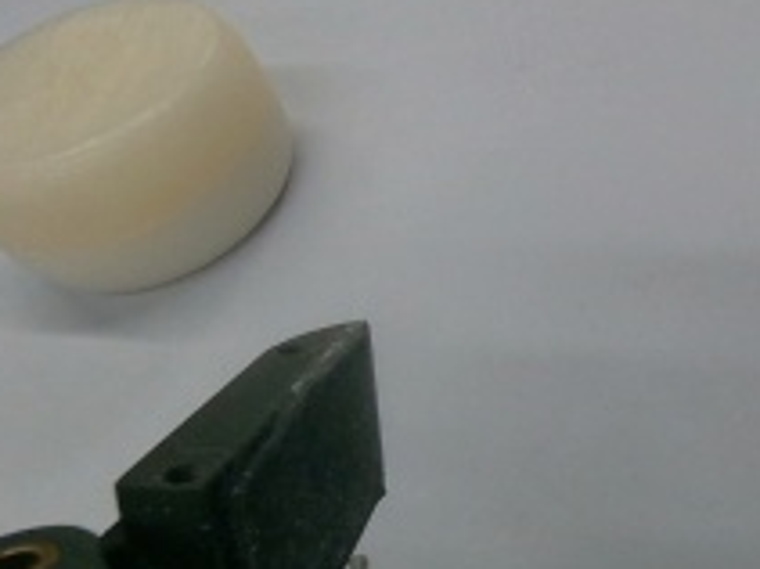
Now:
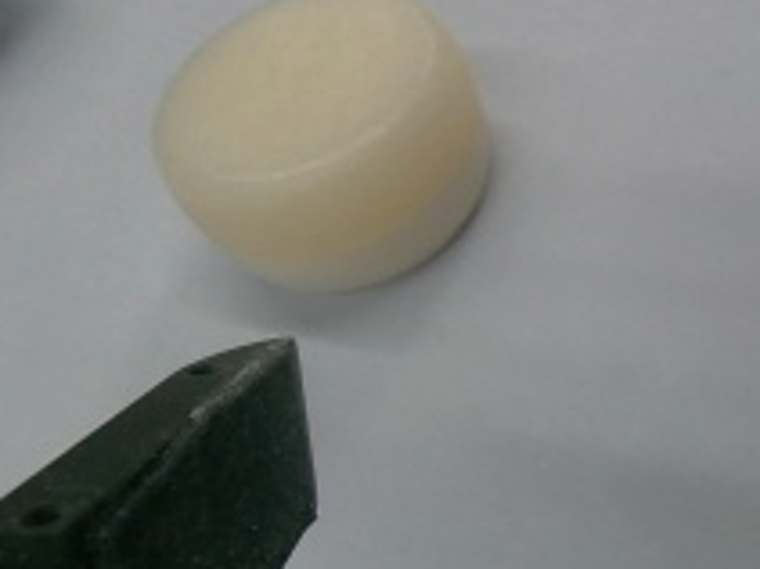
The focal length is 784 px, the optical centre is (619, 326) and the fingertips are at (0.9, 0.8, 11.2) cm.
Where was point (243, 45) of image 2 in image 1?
[23, 52]
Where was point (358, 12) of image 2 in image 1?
[140, 15]
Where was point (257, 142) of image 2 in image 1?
[27, 135]
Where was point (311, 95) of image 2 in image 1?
[86, 90]
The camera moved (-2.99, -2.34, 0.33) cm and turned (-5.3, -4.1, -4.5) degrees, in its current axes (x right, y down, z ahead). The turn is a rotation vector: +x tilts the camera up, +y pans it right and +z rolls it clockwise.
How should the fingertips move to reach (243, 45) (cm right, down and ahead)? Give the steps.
Match in image 1: (23, 52)
Lens distortion: small
With the camera's turn undone = (23, 52) rotated by (5.3, 4.1, 4.5) degrees = (111, -60)
Shift in x = 111 - 243 = -132 px
Pixels from centre = 111 - 619 = -508 px
Depth = (focal length × move right - pixels from centre × move ahead) / shift = (784 × (-2.99) - (-508) × 0.33) / (-132) = (-2344.16 - (-167.64)) / (-132) = -2176.52 / (-132) = 16.5 cm
Right of the camera = (x - centre x) × depth / focal length = (243 - 619) × 16.5 / 784 = -7.9 cm
Down from the camera = (y - centre y) × depth / focal length = (45 - 326) × 16.5 / 784 = -5.9 cm
From the fingertips = (right, down, depth) - fingertips = (-7.9, -5.9, 16.5) - (0.9, 0.8, 11.2) = (-8.8, -6.7, 5.3) cm
Between the fingers? no
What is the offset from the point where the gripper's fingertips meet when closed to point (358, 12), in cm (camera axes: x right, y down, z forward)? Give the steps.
Match in image 1: (140, 15)
Lens distortion: small
With the camera's turn undone = (140, 15) rotated by (5.3, 4.1, 4.5) degrees = (224, -93)
Shift in x = 224 - 358 = -134 px
Pixels from centre = 224 - 619 = -395 px
Depth = (focal length × move right - pixels from centre × move ahead) / shift = (784 × (-2.99) - (-395) × 0.33) / (-134) = (-2344.16 - (-130.35)) / (-134) = -2213.81 / (-134) = 16.5 cm
Right of the camera = (x - centre x) × depth / focal length = (358 - 619) × 16.5 / 784 = -5.5 cm
Down from the camera = (y - centre y) × depth / focal length = (12 - 326) × 16.5 / 784 = -6.6 cm
From the fingertips = (right, down, depth) - fingertips = (-5.5, -6.6, 16.5) - (0.9, 0.8, 11.2) = (-6.4, -7.4, 5.3) cm
Between the fingers? no
